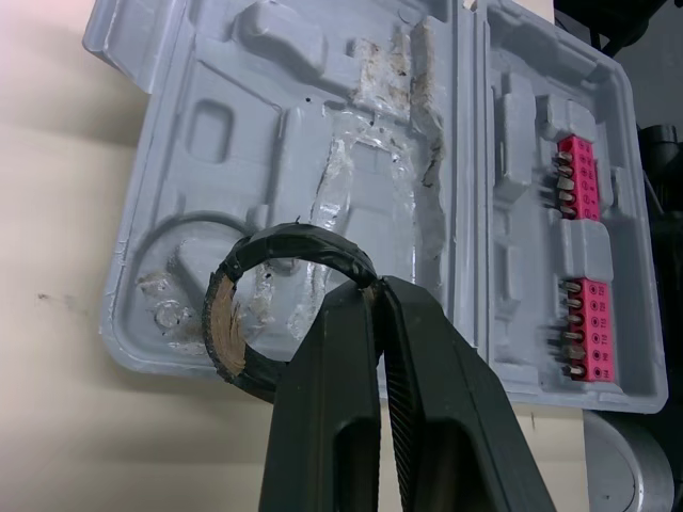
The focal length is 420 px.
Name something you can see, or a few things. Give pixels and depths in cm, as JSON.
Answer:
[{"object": "black tape roll", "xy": [300, 237], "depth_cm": 8.9}]

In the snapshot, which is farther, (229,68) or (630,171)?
(630,171)

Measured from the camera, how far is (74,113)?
0.461 ft

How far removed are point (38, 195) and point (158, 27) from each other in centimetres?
6.5

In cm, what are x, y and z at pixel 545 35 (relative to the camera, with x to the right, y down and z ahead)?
(11.3, -12.2, 22.8)

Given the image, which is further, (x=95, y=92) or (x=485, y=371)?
(x=95, y=92)

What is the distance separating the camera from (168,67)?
0.134m

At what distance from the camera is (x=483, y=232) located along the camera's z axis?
0.575ft

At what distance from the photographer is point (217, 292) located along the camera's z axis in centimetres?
9.4

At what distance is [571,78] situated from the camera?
245 mm

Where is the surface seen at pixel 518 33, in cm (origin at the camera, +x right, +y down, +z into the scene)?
(9.5, -12.0, 22.3)

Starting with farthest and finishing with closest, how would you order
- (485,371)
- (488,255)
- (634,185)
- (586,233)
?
(634,185), (586,233), (488,255), (485,371)

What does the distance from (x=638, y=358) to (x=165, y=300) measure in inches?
8.64

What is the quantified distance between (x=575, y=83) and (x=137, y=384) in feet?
0.898

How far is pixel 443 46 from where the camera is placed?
194 mm

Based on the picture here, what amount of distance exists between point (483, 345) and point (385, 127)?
0.099m

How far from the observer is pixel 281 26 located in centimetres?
15.7

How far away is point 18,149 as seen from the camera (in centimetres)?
13.2
